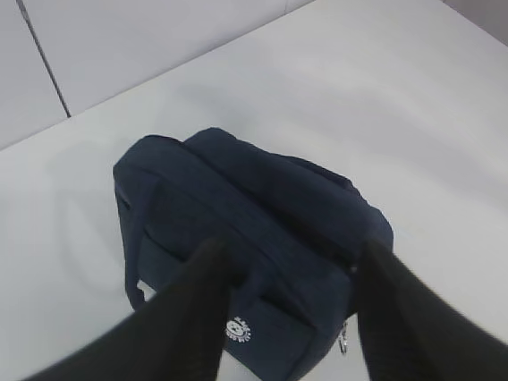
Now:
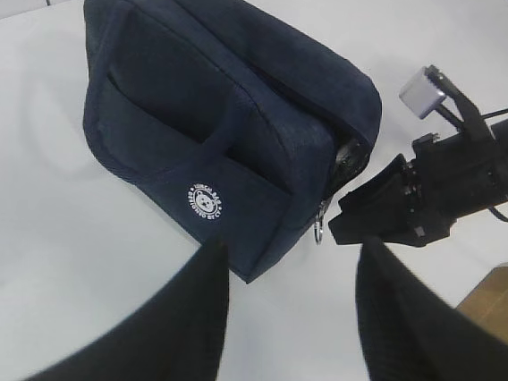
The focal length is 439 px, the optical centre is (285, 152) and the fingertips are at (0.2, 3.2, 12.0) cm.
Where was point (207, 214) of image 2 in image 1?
[238, 337]
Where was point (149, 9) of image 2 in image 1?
[175, 181]
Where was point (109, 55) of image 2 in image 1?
[143, 219]
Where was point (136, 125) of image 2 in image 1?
[167, 267]
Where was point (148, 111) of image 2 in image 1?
[178, 256]
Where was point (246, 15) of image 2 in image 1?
[262, 162]
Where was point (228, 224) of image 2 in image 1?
[258, 346]
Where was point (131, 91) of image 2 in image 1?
[162, 239]
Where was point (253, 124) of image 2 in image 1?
[278, 284]
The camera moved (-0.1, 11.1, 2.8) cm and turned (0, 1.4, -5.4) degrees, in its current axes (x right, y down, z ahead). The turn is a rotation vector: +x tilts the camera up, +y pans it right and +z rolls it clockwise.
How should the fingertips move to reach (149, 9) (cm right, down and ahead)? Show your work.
Match in image 1: (175, 181)
Lens distortion: small
Without the rotation = (175, 181) rotated by (0, -1.4, 5.4) degrees = (161, 170)
Disparity in y = 170 - 9 = 161 px
Pixels from centre = 170 - 152 = 18 px
Depth = (focal length * move down - pixels from centre * move ahead) / disparity = (439 * 11.1 - 18 * 2.8) / 161 = (4872.9 - 50.4) / 161 = 4822.5 / 161 = 30.0 cm
Right of the camera = (x - centre x) * depth / focal length = (149 - 285) * 30.0 / 439 = -9.3 cm
Down from the camera = (y - centre y) * depth / focal length = (9 - 152) * 30.0 / 439 = -9.8 cm
Offset = (right, down, depth) - fingertips = (-9.3, -9.8, 30.0) - (0.2, 3.2, 12.0) = (-9.5, -13.0, 18.0) cm
Between the fingers? no
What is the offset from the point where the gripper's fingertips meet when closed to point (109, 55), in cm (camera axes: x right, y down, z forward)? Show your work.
Match in image 1: (143, 219)
Lens distortion: small
Without the rotation = (143, 219) rotated by (0, -1.4, 5.4) degrees = (125, 205)
Disparity in y = 205 - 55 = 150 px
Pixels from centre = 205 - 152 = 53 px
Depth = (focal length * move down - pixels from centre * move ahead) / disparity = (439 * 11.1 - 53 * 2.8) / 150 = (4872.9 - 148.4) / 150 = 4724.5 / 150 = 31.5 cm
Right of the camera = (x - centre x) * depth / focal length = (109 - 285) * 31.5 / 439 = -12.6 cm
Down from the camera = (y - centre y) * depth / focal length = (55 - 152) * 31.5 / 439 = -7.0 cm
Offset = (right, down, depth) - fingertips = (-12.6, -7.0, 31.5) - (0.2, 3.2, 12.0) = (-12.8, -10.2, 19.5) cm
Between the fingers? no
